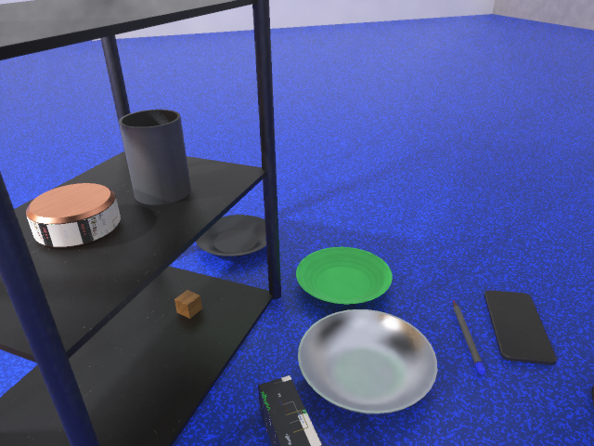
Operator: The plate at 343,275 and point 354,200: which of them is farther from the lens? Tell me briefly.
Robot: Point 354,200.
Operator: How much further away from here is the pen at 469,339 than the can at 73,216? No need to be exact. Answer in a sentence.
Robot: Depth difference is 183 mm.
Operator: Could you figure out which of point 4,46 and the mug at 156,155 is farther away? Tell me briefly.
Robot: Probably the mug at 156,155.
Operator: Estimate the distance from the camera to point 36,240. No need to be exact. Tell me briefly.
Robot: Close to 468 mm.
Operator: Estimate the camera's range to point 407,340. No need to be exact. Tell me briefly.
Robot: Approximately 618 mm.
Operator: How far off is point 44,308 from whoever took this picture? No need to be exact. Tell me briefly.
Robot: 306 mm, roughly.
Operator: Between point 114,25 and point 82,363, what's closest to the camera? Answer in a sentence.
Robot: Point 114,25 is the nearer one.
Operator: What's the as-the-crow-flies distance from point 407,340 to point 114,25? No need to be exact. Tell me briefly.
Robot: Roughly 494 mm.
